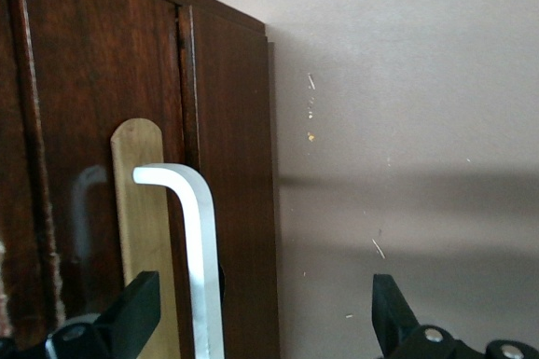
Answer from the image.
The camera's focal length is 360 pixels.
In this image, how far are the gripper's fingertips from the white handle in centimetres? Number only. 6.2
